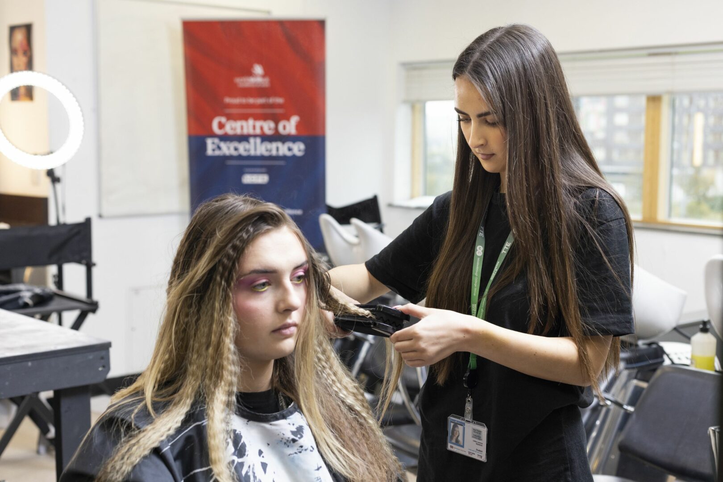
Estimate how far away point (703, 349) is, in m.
2.342
